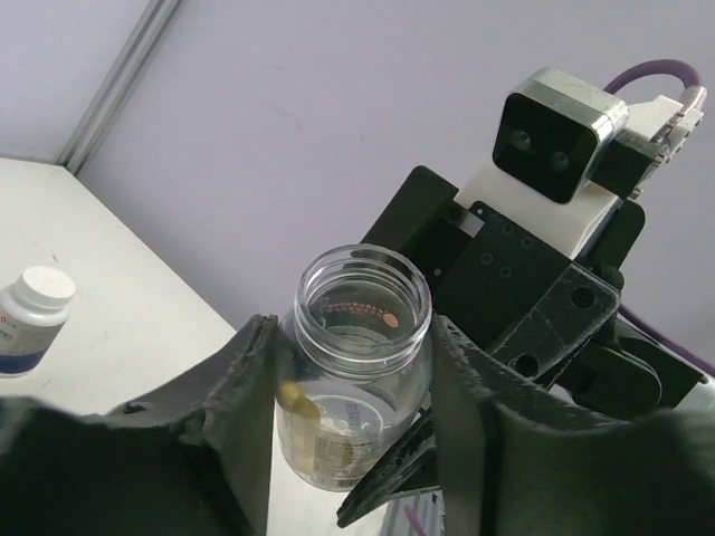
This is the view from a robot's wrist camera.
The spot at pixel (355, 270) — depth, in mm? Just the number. 124
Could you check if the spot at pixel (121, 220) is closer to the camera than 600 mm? no
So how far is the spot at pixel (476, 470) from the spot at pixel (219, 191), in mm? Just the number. 672
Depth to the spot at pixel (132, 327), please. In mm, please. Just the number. 504
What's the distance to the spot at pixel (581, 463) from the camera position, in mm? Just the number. 46
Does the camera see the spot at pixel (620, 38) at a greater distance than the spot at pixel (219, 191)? no
